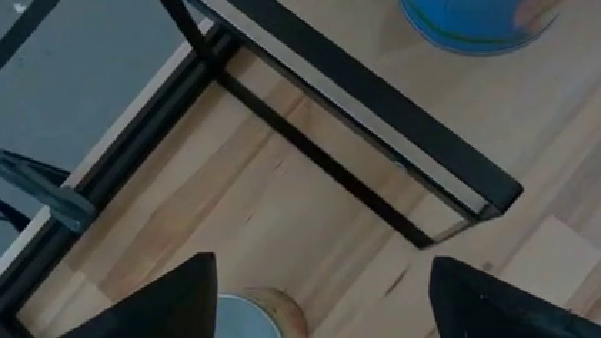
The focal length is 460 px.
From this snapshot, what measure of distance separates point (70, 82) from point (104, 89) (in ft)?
0.37

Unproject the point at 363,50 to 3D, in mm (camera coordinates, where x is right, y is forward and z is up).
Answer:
(26, 195, 49)

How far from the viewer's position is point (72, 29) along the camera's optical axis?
1.37 m

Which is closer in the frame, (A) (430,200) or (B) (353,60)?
(B) (353,60)

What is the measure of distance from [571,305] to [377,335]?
0.418ft

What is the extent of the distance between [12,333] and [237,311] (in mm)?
207

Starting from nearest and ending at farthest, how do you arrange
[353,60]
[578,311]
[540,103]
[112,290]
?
[353,60] < [540,103] < [578,311] < [112,290]

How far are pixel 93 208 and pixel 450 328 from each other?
30.0 centimetres

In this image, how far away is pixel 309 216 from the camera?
13.03 inches

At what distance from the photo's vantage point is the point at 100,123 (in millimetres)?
1291

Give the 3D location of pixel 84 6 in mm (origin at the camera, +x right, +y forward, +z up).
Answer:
(-639, 1384, 481)

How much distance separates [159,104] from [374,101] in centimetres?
23.4

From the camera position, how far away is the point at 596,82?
18.3cm

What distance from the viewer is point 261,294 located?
273 mm

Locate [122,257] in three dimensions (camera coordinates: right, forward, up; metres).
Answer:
(-0.134, 0.341, -0.067)

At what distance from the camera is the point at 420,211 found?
323 mm

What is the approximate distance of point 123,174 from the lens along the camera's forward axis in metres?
0.35

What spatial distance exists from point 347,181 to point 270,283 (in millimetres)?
91

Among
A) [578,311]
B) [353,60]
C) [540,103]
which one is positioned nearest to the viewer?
[353,60]

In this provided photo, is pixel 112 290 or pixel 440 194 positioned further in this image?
pixel 112 290

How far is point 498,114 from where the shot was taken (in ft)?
0.60

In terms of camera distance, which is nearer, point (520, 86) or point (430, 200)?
point (520, 86)

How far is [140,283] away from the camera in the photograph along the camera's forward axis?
33.5 centimetres
